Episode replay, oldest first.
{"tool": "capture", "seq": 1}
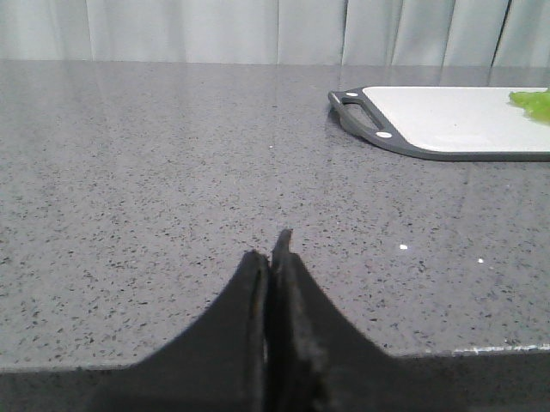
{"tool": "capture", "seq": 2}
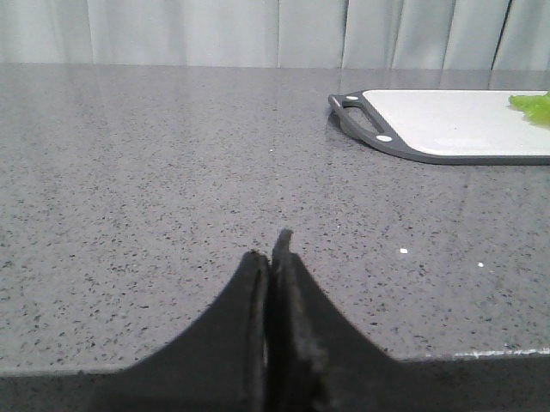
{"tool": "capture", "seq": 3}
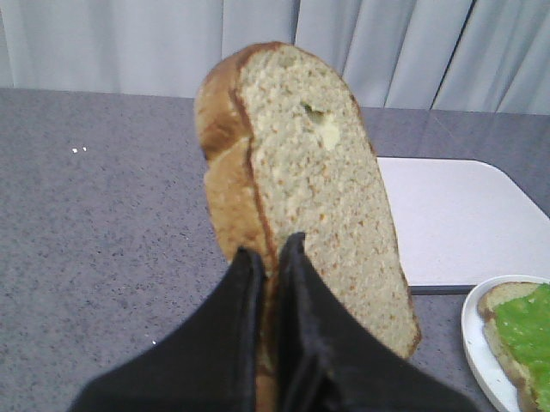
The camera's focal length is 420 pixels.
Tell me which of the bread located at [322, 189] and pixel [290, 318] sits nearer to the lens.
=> pixel [290, 318]
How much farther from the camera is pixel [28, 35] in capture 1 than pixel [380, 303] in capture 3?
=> 54.3 centimetres
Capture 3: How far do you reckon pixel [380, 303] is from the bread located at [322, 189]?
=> 5.0 centimetres
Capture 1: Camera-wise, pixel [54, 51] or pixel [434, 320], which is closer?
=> pixel [434, 320]
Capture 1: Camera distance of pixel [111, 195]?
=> 30.5 centimetres
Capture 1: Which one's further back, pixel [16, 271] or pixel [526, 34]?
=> pixel [526, 34]
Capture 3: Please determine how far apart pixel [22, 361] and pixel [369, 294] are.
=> 28.4 centimetres
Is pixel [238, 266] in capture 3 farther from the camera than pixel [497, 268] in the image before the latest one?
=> no
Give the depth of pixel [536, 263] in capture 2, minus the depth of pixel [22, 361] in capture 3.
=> -5.9 centimetres
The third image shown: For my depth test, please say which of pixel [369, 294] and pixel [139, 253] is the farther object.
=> pixel [139, 253]
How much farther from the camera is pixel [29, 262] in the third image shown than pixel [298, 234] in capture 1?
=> 11.8 centimetres
